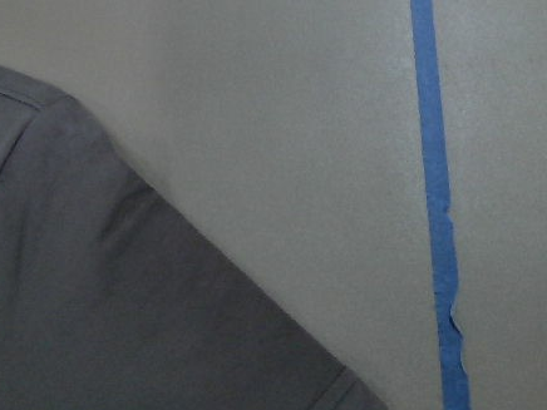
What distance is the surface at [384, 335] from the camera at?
around 9.4 inches
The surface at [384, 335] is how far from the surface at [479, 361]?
around 1.5 inches
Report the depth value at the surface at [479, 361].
around 9.0 inches
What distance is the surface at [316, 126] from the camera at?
around 10.6 inches
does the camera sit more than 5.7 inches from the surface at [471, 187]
yes
